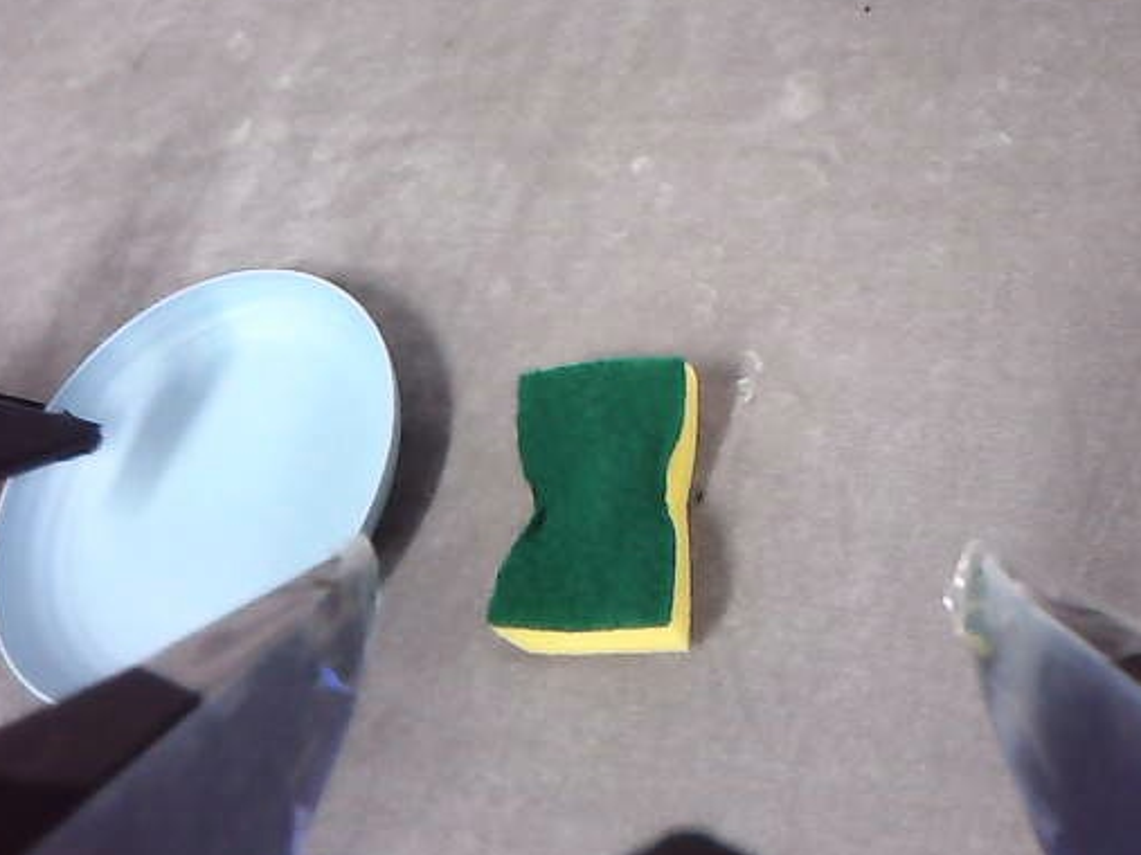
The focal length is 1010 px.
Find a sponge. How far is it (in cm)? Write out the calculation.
Position in the image: (593, 581)
Endpoints: (588, 652), (598, 362)
Apparent size = √((598 − 588)² + (652 − 362)²) = 290 px
True size ≈ 10.4 cm
Depth = focal length × true size / apparent size = 1010 × 10.4 / 290 = 36.2 cm
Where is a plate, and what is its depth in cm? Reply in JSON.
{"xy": [241, 401], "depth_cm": 46.7}
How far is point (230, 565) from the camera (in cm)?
42.5
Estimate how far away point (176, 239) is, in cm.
54.5
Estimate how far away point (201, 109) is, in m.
0.59
